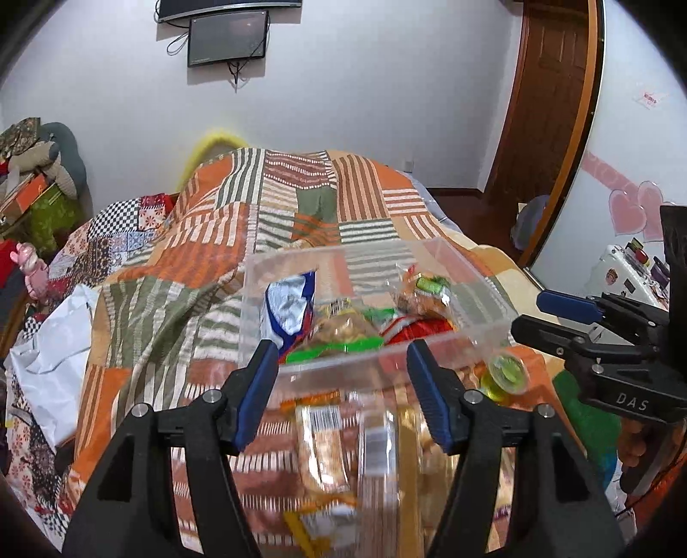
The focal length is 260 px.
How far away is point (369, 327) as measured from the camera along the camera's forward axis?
0.738 feet

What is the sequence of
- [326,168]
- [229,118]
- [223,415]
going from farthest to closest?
[229,118], [326,168], [223,415]

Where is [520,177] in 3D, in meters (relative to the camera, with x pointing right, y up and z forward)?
(1.421, 0.806, 1.678)

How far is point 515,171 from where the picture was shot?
5.613 feet

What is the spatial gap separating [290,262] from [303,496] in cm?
24.0

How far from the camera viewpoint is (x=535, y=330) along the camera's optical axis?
0.13 meters

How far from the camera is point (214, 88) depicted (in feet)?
3.23

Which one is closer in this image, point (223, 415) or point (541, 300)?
point (223, 415)

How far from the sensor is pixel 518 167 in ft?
5.46

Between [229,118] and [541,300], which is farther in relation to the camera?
[229,118]

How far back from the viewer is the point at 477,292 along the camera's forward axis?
0.912 ft

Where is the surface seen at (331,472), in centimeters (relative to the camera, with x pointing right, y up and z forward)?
(-0.9, -14.4, 15.6)

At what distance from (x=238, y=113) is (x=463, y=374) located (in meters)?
1.50

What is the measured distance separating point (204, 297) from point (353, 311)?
0.609 feet

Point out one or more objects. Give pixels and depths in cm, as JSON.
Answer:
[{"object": "blue-and-white packet", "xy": [291, 309], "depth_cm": 24.8}]

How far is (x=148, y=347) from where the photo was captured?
8.61 inches

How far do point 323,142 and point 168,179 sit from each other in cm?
95.4

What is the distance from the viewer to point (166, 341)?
0.800 ft
